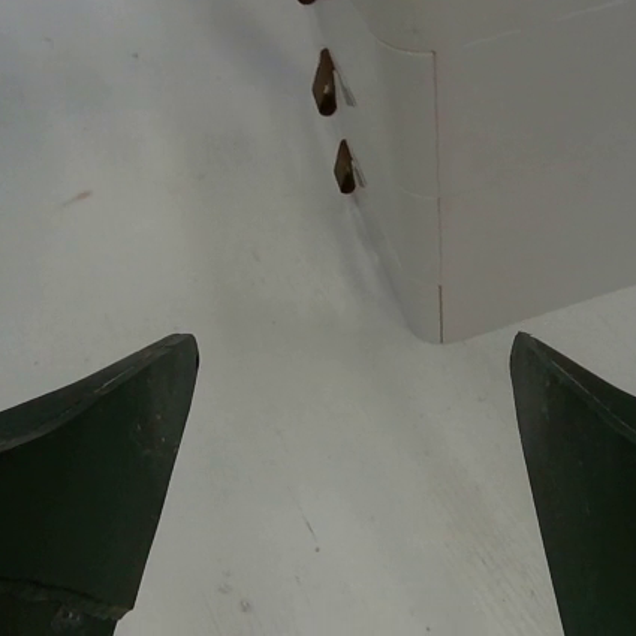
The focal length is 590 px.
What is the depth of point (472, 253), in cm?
30.8
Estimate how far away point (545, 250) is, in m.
0.328
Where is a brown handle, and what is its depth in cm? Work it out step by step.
Position in the image: (325, 86)
Opposite edges: (323, 50), (323, 114)
Size in the image = 114 - 50 = 64 px
Real size ≈ 3.7 cm
Distance from the camera = focal length * real size / size in the image = 590 * 3.7 / 64 = 34.1 cm
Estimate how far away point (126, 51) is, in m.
0.602
